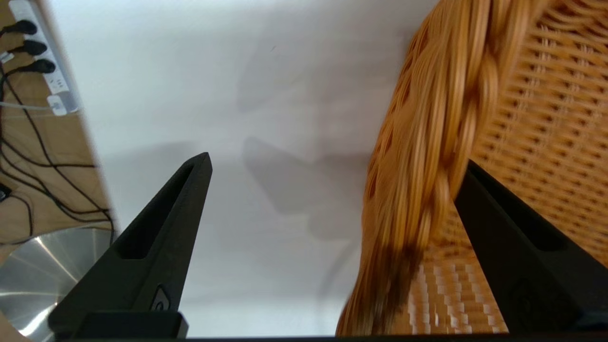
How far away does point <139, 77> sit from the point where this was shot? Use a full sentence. Point <139, 77> is at a depth of 5.5 in.
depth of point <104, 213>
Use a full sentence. Point <104, 213> has a depth from the camera of 37.0 in.
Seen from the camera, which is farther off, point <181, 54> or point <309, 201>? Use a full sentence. Measured from the camera, the farther of point <181, 54> and point <309, 201> is point <309, 201>.
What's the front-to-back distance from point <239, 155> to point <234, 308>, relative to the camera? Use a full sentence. Relative to point <239, 155>, point <234, 308> is further back by 1.6 in.
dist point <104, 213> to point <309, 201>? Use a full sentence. Point <104, 213> and point <309, 201> sit about 39.1 in from each other.
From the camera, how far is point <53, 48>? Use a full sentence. Point <53, 48> is at a depth of 28.7 in.
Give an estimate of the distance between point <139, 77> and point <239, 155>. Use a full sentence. The distance separating point <139, 77> and point <239, 155> is roughly 2.3 in.
